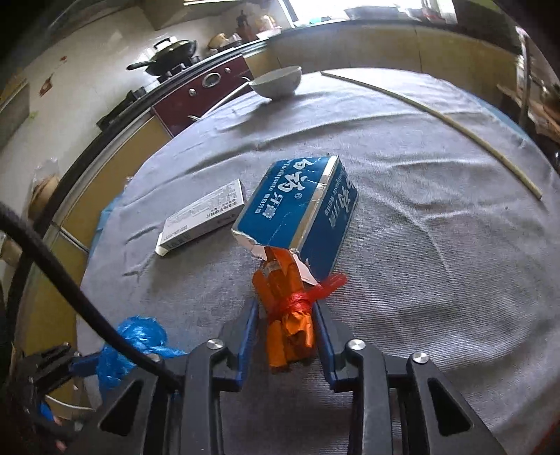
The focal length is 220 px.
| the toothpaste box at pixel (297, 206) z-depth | 13 cm |
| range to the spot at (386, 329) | 11 cm |
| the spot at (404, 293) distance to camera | 12 cm |
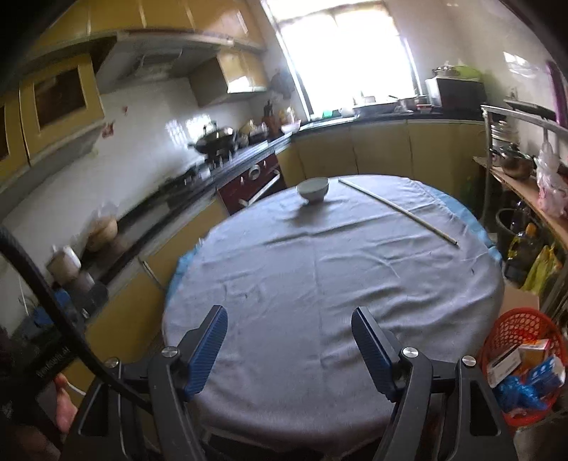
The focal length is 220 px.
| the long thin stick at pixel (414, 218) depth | 49 cm |
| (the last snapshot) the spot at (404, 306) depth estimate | 32 cm |
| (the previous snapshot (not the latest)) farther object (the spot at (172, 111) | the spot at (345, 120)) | the spot at (172, 111) |
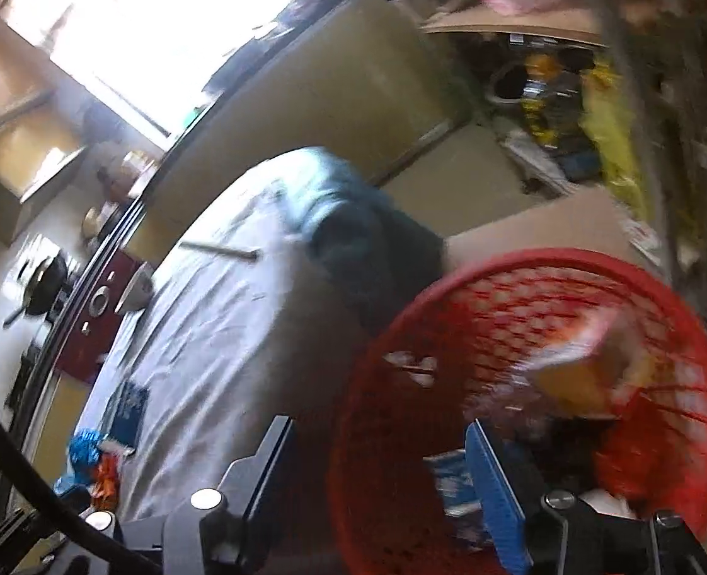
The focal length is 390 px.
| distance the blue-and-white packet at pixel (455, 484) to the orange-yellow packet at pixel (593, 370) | 12 cm |
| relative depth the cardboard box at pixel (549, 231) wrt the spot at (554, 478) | 16 cm |
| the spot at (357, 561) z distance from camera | 19 cm |
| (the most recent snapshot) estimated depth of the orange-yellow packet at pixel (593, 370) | 18 cm |
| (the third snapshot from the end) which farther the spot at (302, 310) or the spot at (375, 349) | the spot at (302, 310) |
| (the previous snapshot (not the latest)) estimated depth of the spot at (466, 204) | 123 cm |
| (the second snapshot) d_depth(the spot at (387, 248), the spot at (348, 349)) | 15 cm |
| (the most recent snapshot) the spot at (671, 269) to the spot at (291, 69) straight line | 139 cm |
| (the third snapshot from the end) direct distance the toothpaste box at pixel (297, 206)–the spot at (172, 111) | 66 cm |
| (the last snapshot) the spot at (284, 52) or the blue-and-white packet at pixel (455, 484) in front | the blue-and-white packet at pixel (455, 484) |
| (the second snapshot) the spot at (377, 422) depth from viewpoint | 19 cm |
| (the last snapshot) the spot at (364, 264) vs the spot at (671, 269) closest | the spot at (364, 264) |
